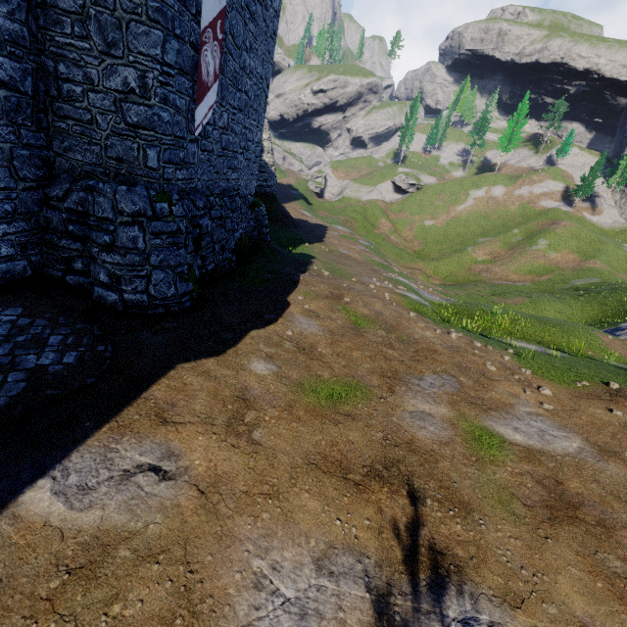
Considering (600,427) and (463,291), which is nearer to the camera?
(600,427)

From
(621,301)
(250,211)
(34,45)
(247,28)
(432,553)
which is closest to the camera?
(432,553)

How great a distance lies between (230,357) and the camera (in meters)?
6.94

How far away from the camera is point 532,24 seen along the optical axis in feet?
260

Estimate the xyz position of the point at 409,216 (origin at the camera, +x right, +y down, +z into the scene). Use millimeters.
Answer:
(20681, -20891, 67188)

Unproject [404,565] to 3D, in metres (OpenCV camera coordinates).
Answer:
(1.15, 3.21, 3.99)

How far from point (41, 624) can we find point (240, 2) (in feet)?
47.0

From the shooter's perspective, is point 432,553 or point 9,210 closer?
point 432,553

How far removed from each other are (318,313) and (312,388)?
392 centimetres

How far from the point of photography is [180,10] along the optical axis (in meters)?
7.04

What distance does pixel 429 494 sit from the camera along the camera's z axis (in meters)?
5.05

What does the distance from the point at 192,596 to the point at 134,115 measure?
29.5ft

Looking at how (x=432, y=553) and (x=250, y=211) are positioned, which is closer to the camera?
(x=432, y=553)

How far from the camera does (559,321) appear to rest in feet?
58.5

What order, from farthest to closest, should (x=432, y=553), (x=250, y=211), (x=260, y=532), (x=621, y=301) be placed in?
(x=621, y=301) → (x=250, y=211) → (x=432, y=553) → (x=260, y=532)

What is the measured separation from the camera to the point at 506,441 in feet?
21.5

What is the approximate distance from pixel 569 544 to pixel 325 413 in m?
4.15

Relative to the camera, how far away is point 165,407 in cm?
523

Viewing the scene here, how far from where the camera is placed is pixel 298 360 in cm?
755

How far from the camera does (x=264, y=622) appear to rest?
123 inches

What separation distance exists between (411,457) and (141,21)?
10.3m

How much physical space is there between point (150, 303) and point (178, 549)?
575 centimetres

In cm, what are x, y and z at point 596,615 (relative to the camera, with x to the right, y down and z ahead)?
(352, 376, 390)
